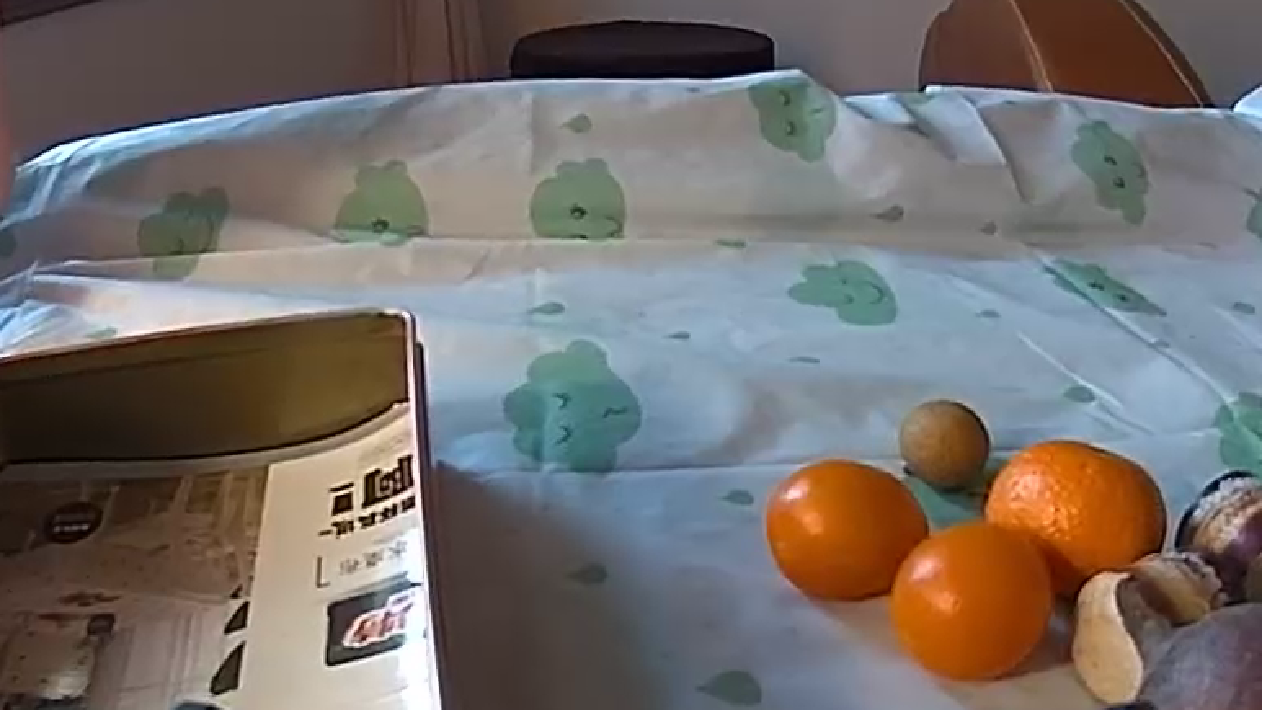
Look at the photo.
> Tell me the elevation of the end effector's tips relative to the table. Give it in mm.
approximately 59 millimeters
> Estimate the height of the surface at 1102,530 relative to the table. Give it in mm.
approximately 27 millimeters
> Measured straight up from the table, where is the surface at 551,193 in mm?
approximately 19 millimeters
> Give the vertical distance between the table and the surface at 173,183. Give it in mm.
approximately 34 millimeters
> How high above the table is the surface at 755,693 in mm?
approximately 0 millimeters
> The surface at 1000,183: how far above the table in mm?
approximately 23 millimeters
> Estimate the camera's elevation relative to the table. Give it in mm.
approximately 155 millimeters
